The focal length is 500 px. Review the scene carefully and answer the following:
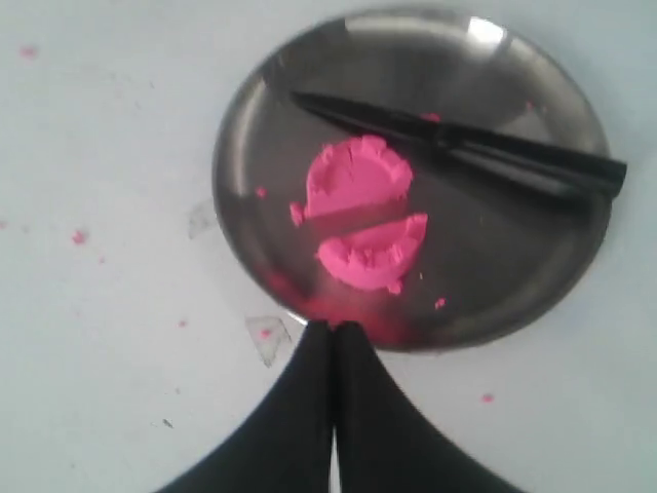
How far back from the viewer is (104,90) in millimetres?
405

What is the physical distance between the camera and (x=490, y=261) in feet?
1.03

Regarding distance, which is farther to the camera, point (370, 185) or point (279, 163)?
point (279, 163)

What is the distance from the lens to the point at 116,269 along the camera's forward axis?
0.33 meters

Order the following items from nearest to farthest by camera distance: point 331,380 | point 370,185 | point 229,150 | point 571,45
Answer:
point 331,380 → point 370,185 → point 229,150 → point 571,45

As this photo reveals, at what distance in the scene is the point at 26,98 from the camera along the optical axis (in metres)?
0.41

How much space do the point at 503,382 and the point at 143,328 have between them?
0.21 m

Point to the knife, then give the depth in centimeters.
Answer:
(481, 153), 33.4 centimeters

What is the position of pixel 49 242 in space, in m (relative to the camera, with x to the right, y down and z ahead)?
(-0.189, 0.013, 0.347)

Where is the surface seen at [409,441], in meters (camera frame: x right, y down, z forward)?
(0.011, 0.030, 0.070)

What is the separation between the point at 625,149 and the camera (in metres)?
0.34

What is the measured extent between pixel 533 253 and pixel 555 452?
0.11m

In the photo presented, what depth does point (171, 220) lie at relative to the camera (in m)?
0.35

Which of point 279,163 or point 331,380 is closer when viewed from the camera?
point 331,380

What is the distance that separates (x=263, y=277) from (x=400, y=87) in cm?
17.9

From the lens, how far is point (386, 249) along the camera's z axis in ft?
0.96

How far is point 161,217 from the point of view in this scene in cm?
34.8

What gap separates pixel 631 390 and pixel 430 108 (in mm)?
218
